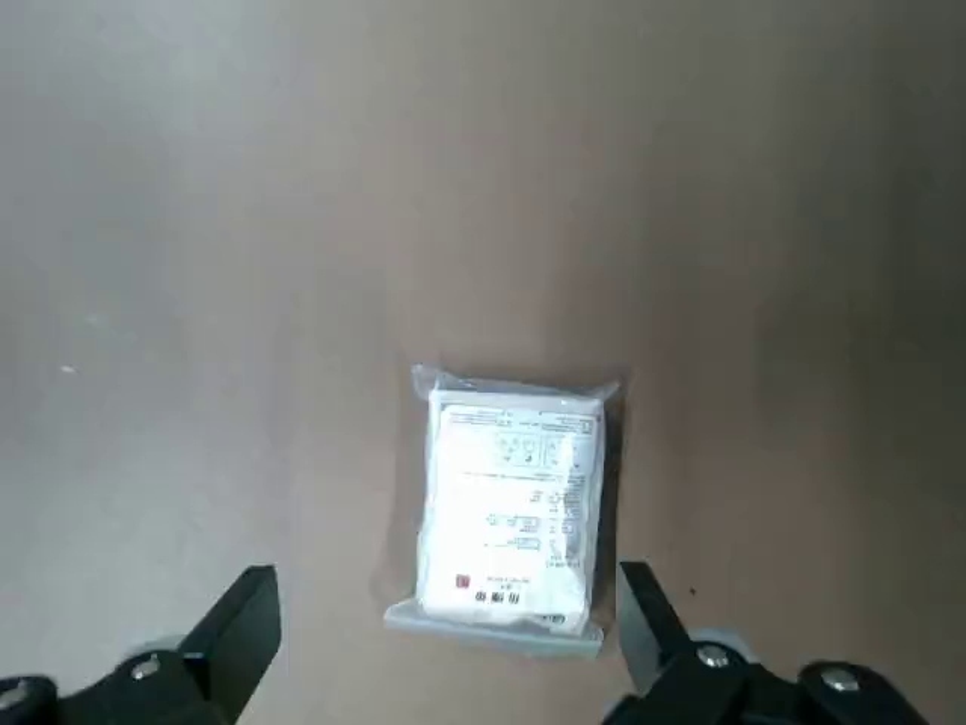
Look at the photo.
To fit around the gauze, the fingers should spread 7.7 centimetres.
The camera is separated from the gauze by 25.6 centimetres.
